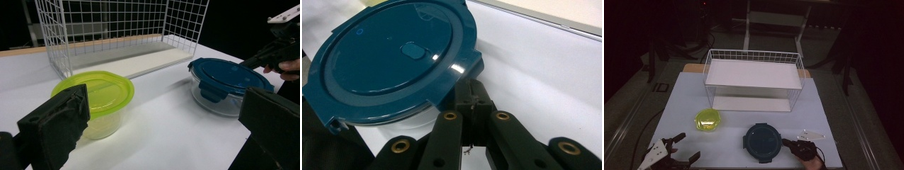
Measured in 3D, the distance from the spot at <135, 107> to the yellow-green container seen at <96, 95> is 96 millimetres.
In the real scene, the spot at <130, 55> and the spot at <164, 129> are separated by 269 millimetres, point to point.
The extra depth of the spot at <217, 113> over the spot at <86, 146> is 92 millimetres.
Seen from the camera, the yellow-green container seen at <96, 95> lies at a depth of 203 millimetres.
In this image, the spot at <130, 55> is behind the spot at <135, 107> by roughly 165 millimetres.
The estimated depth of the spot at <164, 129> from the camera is 248 millimetres.
